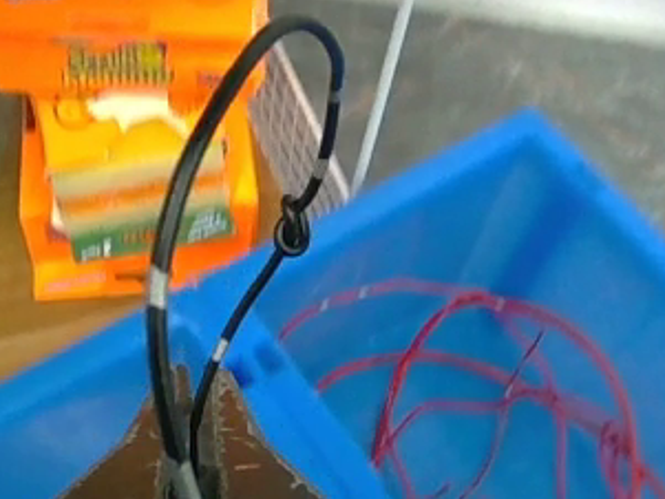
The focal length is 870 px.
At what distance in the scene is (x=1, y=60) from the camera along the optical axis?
309 mm

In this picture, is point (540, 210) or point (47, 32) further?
point (540, 210)

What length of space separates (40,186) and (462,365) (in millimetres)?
202

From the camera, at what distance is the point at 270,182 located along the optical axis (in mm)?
435

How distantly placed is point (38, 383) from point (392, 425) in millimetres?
172

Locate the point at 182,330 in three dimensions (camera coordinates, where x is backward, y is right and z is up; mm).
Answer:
(-274, -48, -26)

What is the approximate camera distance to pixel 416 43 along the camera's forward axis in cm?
52.4

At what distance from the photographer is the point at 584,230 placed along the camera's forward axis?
0.334 meters

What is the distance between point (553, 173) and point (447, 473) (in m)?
0.132

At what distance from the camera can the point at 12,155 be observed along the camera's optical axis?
39.6 cm

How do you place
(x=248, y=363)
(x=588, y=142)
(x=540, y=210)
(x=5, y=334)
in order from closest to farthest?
(x=248, y=363), (x=540, y=210), (x=5, y=334), (x=588, y=142)

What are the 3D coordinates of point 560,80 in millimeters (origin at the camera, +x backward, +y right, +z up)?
(-520, 127, 96)

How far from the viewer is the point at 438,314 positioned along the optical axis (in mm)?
389

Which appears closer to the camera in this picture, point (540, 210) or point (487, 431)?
point (540, 210)

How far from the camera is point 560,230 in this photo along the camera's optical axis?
0.343m

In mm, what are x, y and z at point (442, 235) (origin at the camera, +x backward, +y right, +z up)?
(-345, 41, 5)

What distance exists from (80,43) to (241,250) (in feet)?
0.403

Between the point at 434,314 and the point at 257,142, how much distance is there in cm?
13.1

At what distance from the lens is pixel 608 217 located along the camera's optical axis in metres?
0.324

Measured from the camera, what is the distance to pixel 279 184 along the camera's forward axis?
1.422 ft

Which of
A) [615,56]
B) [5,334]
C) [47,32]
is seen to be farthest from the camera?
[615,56]

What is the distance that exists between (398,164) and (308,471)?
0.245 metres

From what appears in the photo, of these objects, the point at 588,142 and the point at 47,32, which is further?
the point at 588,142
